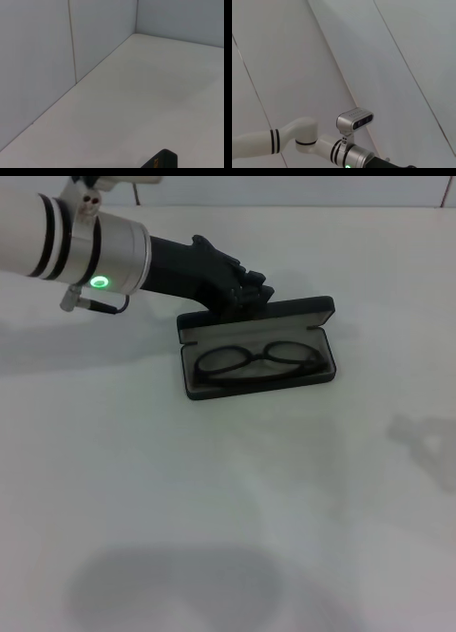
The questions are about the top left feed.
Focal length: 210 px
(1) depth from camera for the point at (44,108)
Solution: 15.6 in
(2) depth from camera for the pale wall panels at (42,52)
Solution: 13.7 in
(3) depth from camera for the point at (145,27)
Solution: 27.9 in
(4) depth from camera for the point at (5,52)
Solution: 11.2 in
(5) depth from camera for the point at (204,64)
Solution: 22.1 in
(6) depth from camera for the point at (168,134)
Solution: 14.3 in
